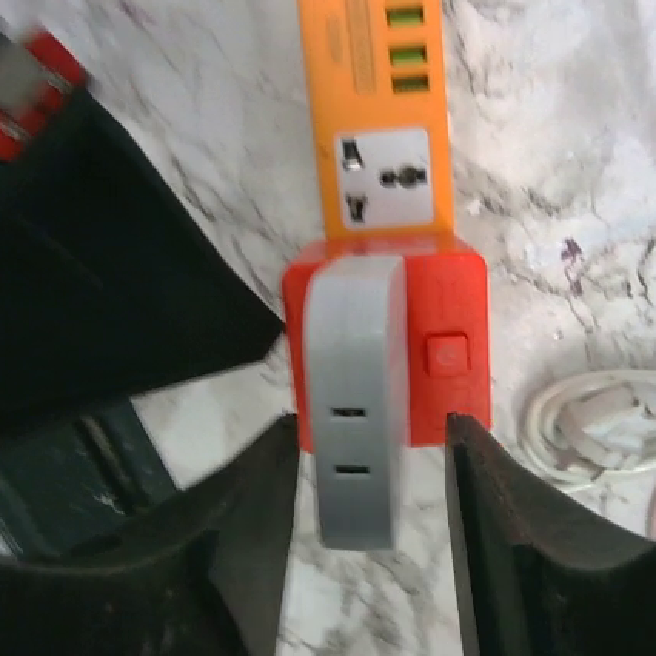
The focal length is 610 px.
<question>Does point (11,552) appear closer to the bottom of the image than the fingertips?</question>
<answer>yes</answer>
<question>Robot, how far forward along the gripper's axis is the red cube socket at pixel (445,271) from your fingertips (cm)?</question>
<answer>4.5</answer>
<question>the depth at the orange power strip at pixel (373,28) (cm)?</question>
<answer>20.3</answer>
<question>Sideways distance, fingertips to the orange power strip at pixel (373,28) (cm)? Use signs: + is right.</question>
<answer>-0.4</answer>
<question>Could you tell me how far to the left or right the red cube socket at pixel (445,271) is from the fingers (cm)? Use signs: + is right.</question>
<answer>1.8</answer>
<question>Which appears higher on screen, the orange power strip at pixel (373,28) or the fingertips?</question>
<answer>the orange power strip at pixel (373,28)</answer>
